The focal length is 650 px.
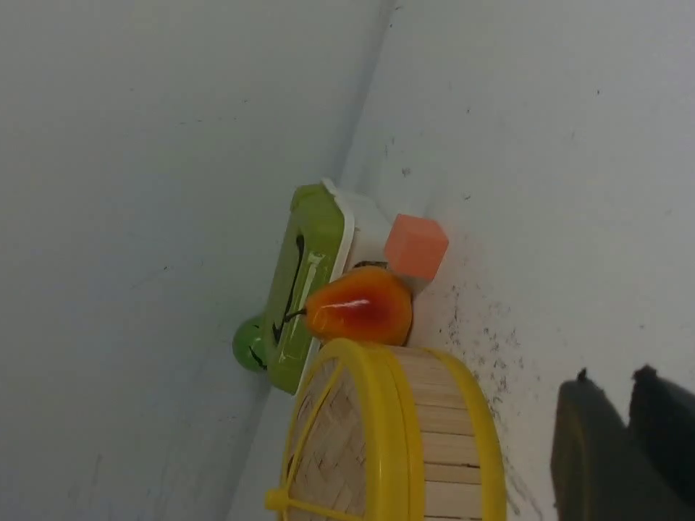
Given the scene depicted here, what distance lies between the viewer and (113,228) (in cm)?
76.8

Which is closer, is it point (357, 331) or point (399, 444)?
point (399, 444)

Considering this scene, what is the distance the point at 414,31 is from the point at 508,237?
27.0 cm

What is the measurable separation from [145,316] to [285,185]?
0.239 meters

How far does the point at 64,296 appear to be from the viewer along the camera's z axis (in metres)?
0.776

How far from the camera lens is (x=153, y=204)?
77.4 cm

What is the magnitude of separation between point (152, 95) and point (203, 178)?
109mm

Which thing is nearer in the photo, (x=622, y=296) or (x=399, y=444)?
(x=622, y=296)

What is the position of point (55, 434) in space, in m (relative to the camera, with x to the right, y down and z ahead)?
(-0.368, 0.220, 0.828)

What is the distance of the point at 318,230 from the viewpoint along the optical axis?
58.2 centimetres

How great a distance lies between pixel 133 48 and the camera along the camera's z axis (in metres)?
0.716

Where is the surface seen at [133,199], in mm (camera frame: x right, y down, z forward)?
(-249, -71, 765)

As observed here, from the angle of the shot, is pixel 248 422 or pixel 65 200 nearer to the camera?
pixel 65 200

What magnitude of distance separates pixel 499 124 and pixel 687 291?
0.194 metres

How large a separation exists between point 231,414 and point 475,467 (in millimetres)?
569

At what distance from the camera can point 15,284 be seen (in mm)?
755

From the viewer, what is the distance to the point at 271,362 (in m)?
0.648

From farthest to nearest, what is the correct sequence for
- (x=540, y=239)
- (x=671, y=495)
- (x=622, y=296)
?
(x=540, y=239) > (x=622, y=296) > (x=671, y=495)

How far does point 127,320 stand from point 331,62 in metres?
0.399

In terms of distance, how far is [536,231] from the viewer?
15.00 inches

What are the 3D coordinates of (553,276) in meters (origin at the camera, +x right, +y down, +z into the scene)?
(0.113, 0.009, 0.362)

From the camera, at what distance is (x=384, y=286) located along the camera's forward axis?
0.526 meters

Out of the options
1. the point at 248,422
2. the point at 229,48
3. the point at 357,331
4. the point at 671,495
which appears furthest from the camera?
the point at 248,422
